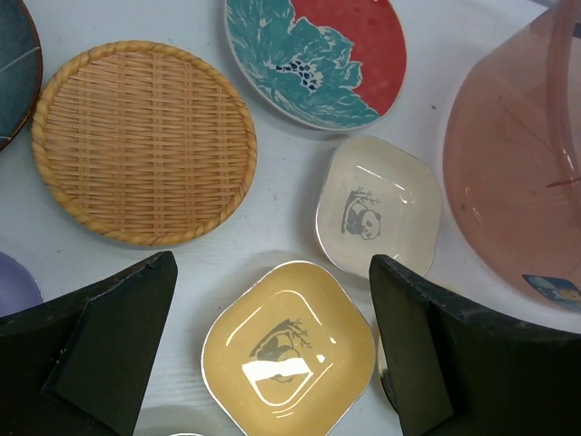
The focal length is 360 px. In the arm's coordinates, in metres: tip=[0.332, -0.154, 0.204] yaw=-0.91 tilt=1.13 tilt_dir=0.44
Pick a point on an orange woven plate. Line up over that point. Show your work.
Orange woven plate: pixel (143, 138)
Where the gripper would land: (195, 277)
Error right in the image ≈ -0.052 m
Error up in the image ≈ 0.116 m
Image right, in the arm's axes = (cos(yaw), sin(yaw)) = (cos(-0.91), sin(-0.91)) = (0.614, -0.790)
Image up, in the arm's axes = (-sin(yaw), cos(yaw)) = (0.790, 0.614)
Move = error right × image right + error up × image up = -0.052 × (0.614, -0.790) + 0.116 × (0.790, 0.614) = (0.060, 0.112) m
Goal = tip + move = (0.332, -0.154) + (0.060, 0.112) = (0.392, -0.042) m
Length of the move = √(0.060² + 0.112²) = 0.127 m
Lined up to begin with (within 0.02 m)? 0.127 ≥ 0.02, so no
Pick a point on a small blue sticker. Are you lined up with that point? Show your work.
Small blue sticker: pixel (559, 291)
Where the gripper would land: (195, 277)
Error right in the image ≈ 0.373 m
Error up in the image ≈ -0.012 m
Image right, in the arm's axes = (cos(yaw), sin(yaw)) = (cos(-0.91), sin(-0.91)) = (0.614, -0.790)
Image up, in the arm's axes = (-sin(yaw), cos(yaw)) = (0.790, 0.614)
Move = error right × image right + error up × image up = 0.373 × (0.614, -0.790) + (-0.012) × (0.790, 0.614) = (0.220, -0.302) m
Goal = tip + move = (0.332, -0.154) + (0.220, -0.302) = (0.552, -0.456) m
Length of the move = √(0.220² + (-0.302)²) = 0.374 m
Lined up (within 0.02 m)? 0.374 ≥ 0.02, so no
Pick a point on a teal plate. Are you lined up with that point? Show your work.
Teal plate: pixel (328, 61)
Where the gripper would land: (195, 277)
Error right in the image ≈ 0.127 m
Error up in the image ≈ 0.234 m
Image right, in the arm's axes = (cos(yaw), sin(yaw)) = (cos(-0.91), sin(-0.91)) = (0.614, -0.790)
Image up, in the arm's axes = (-sin(yaw), cos(yaw)) = (0.790, 0.614)
Move = error right × image right + error up × image up = 0.127 × (0.614, -0.790) + 0.234 × (0.790, 0.614) = (0.263, 0.043) m
Goal = tip + move = (0.332, -0.154) + (0.263, 0.043) = (0.595, -0.111) m
Length of the move = √(0.263² + 0.043²) = 0.266 m
Lined up (within 0.02 m)? 0.266 ≥ 0.02, so no
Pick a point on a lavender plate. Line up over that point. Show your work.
Lavender plate: pixel (19, 288)
Where the gripper would land: (195, 277)
Error right in the image ≈ -0.128 m
Error up in the image ≈ -0.010 m
Image right, in the arm's axes = (cos(yaw), sin(yaw)) = (cos(-0.91), sin(-0.91)) = (0.614, -0.790)
Image up, in the arm's axes = (-sin(yaw), cos(yaw)) = (0.790, 0.614)
Move = error right × image right + error up × image up = -0.128 × (0.614, -0.790) + (-0.010) × (0.790, 0.614) = (-0.086, 0.095) m
Goal = tip + move = (0.332, -0.154) + (-0.086, 0.095) = (0.246, -0.059) m
Length of the move = √((-0.086)² + 0.095²) = 0.128 m
Lined up to begin with (within 0.02 m)? 0.128 ≥ 0.02, so no
